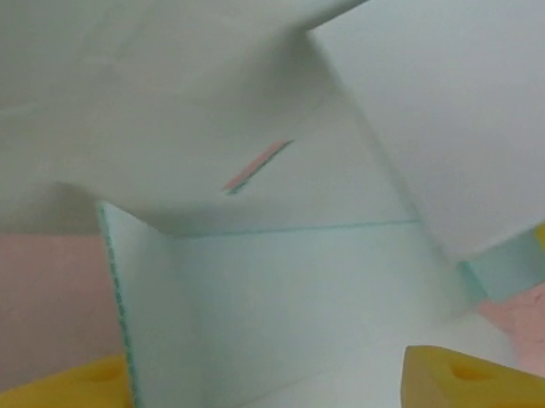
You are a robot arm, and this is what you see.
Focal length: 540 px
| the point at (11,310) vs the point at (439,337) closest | point at (11,310) |
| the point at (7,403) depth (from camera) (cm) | 7.3 |
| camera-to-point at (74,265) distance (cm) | 17.5 |
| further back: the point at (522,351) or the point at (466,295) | point at (522,351) |
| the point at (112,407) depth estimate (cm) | 7.1 |
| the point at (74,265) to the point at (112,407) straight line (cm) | 11.2 |
